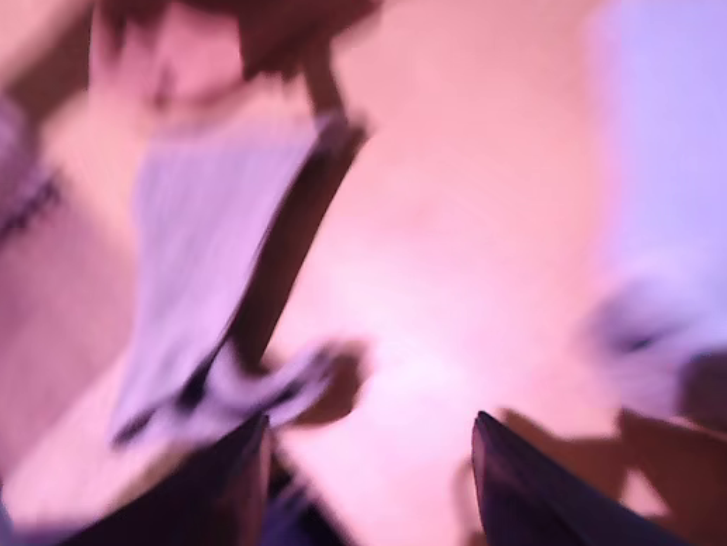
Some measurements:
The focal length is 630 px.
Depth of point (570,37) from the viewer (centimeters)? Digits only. 26.6
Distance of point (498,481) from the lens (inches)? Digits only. 4.3
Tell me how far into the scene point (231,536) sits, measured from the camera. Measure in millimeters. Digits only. 101
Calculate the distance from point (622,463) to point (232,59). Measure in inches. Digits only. 9.8
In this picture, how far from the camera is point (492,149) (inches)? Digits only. 10.5
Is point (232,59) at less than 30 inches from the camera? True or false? True.
